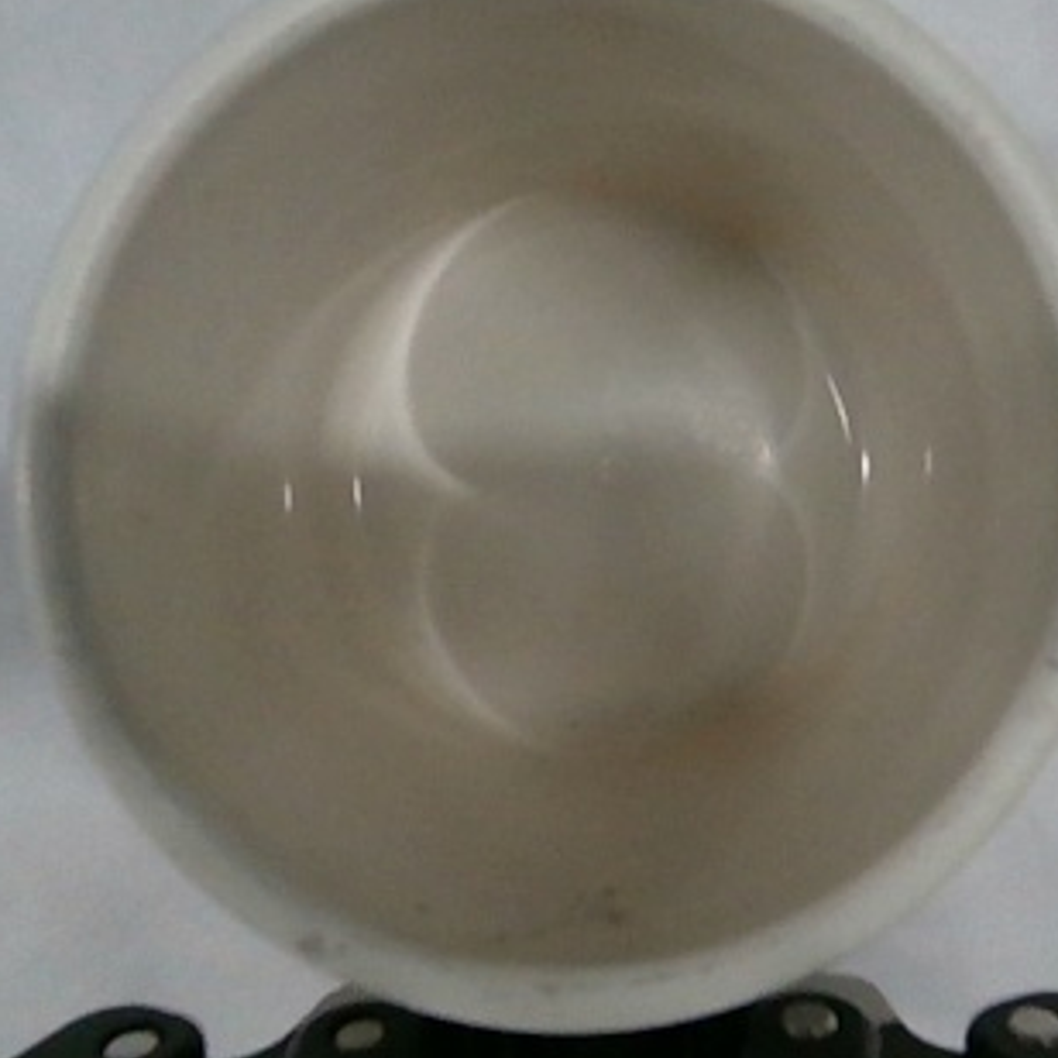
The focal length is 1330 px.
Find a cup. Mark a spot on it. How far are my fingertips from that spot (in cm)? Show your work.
Where the fingertips would meet: pixel (617, 919), depth ≈ 16.4 cm
Cup: pixel (571, 448), depth ≈ 17.5 cm
Forward = object depth - fingertip depth = 17.5 - 16.4 = 1.1 cm
Right of the fingertips ≈ -0.7 cm
Down from the fingertips ≈ -5.8 cm
Total distance = √(forward² + right² + down²) = √(1.1² + (-0.7)² + (-5.8)²) = 5.9 cm
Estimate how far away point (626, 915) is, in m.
0.12
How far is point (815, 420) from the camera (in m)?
0.18
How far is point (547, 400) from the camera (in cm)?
17.5
